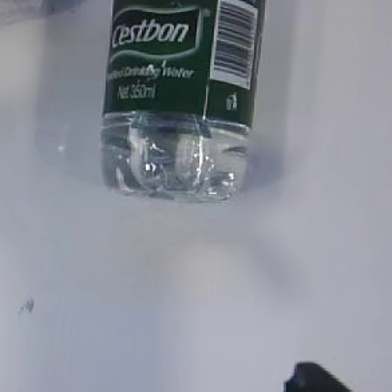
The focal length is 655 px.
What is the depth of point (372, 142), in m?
0.293
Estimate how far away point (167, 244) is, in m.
0.305
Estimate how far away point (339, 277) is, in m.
0.295
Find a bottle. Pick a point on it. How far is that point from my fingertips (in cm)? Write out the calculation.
Where the fingertips would meet: pixel (117, 384), depth ≈ 12.1 cm
Bottle: pixel (181, 71), depth ≈ 24.5 cm
Forward = object depth - fingertip depth = 24.5 - 12.1 = 12.4 cm
Right of the fingertips ≈ 2.3 cm
Down from the fingertips ≈ -9.0 cm
Distance = sqrt(forward^2 + right^2 + down^2) = sqrt(12.4^2 + 2.3^2 + (-9.0)^2) = 15.5 cm
